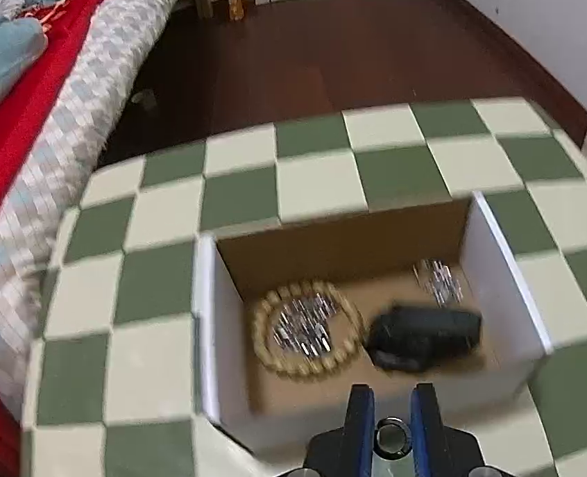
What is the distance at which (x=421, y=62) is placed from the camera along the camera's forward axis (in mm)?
1426

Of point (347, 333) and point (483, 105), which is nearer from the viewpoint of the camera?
point (347, 333)

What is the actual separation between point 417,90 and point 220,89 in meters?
0.685

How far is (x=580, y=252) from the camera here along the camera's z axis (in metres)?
0.299

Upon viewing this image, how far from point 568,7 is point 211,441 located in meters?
1.408

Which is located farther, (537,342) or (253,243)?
(253,243)

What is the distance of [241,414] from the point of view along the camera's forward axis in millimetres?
239

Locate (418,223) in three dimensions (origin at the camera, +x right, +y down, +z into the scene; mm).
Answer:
(83, -11, 277)

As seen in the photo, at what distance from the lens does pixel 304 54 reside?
1559 mm

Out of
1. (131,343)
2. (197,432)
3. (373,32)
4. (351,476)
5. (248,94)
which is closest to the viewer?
(351,476)

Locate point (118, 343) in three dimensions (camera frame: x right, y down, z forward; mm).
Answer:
(-143, 78, 316)

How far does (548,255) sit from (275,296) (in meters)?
0.222

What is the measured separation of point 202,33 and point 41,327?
1898mm

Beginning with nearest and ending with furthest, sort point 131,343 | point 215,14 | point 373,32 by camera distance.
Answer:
point 131,343 < point 373,32 < point 215,14

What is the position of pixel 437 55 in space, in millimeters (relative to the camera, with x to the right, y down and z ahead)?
(512, -716, 1460)

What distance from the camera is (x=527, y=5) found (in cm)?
119.4

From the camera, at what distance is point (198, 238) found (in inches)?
14.66

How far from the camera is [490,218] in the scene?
0.246 m

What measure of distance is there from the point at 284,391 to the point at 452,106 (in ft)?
1.197

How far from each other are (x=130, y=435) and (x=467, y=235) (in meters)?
0.281

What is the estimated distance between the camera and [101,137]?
2.006 ft

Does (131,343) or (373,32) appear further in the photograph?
(373,32)

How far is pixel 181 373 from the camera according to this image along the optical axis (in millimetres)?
291
